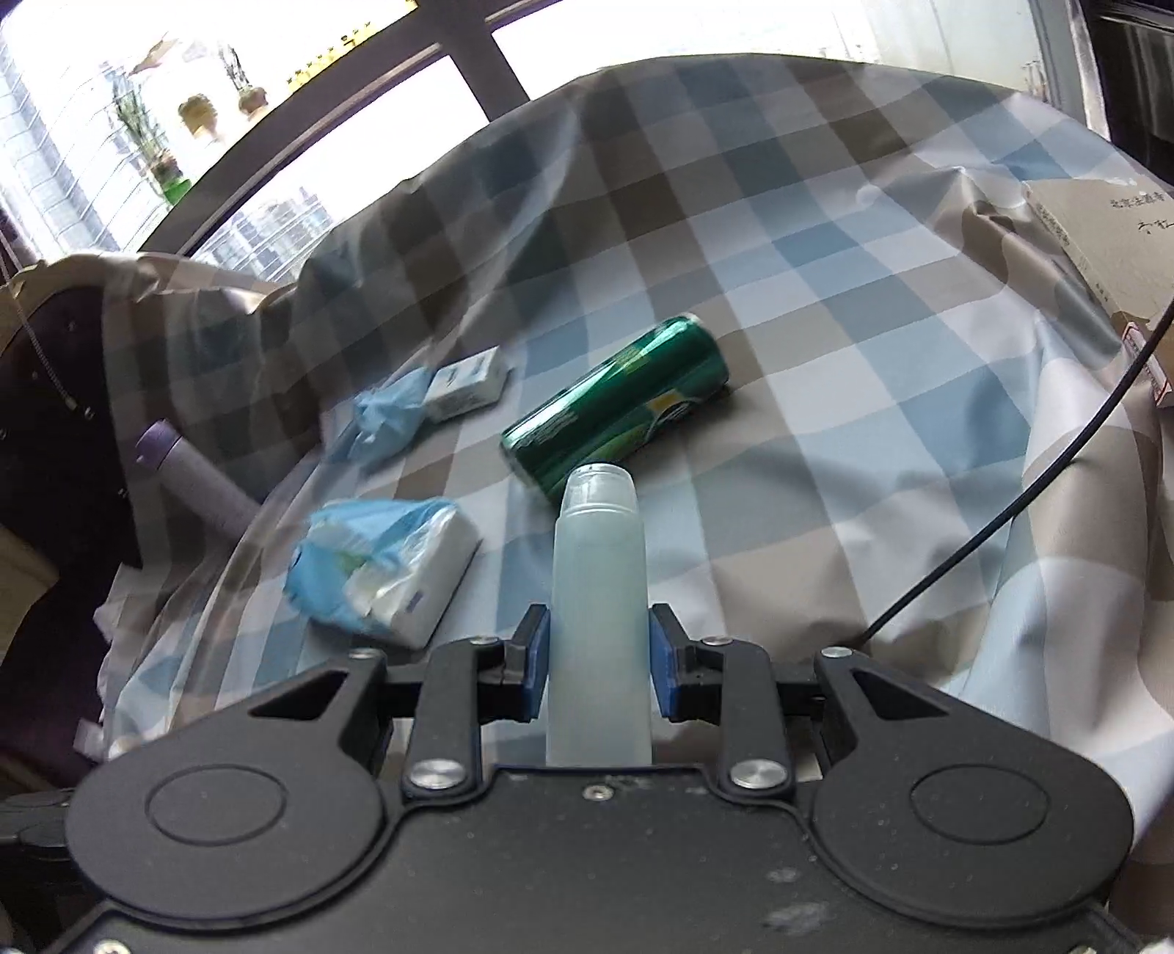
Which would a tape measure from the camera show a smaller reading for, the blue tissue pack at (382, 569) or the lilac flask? the blue tissue pack
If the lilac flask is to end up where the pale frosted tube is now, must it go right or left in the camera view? right
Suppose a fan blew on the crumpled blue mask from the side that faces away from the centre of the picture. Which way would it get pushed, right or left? right
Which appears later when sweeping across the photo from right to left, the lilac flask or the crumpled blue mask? the lilac flask
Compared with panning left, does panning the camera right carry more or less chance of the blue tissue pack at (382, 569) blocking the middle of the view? less
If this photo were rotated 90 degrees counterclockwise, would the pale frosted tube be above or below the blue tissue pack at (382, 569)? above
